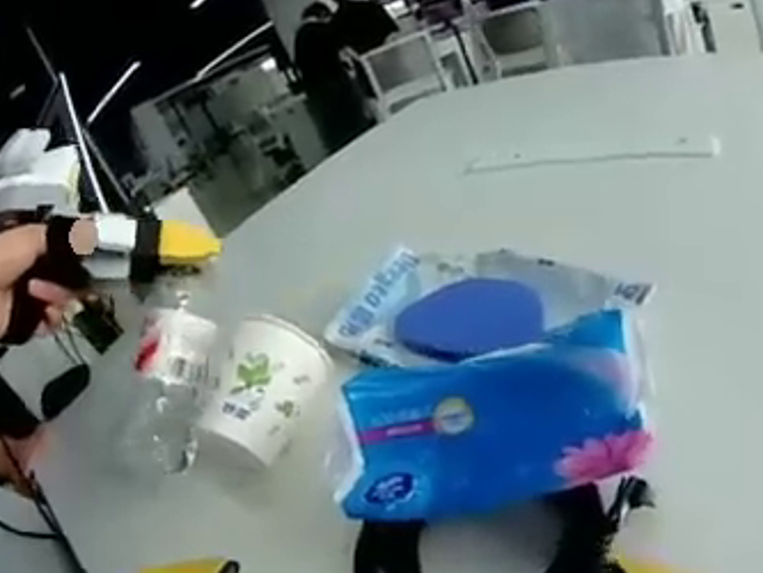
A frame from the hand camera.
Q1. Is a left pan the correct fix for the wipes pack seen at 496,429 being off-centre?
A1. No

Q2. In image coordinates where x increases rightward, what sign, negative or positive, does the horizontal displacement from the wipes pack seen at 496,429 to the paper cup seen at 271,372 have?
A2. Negative

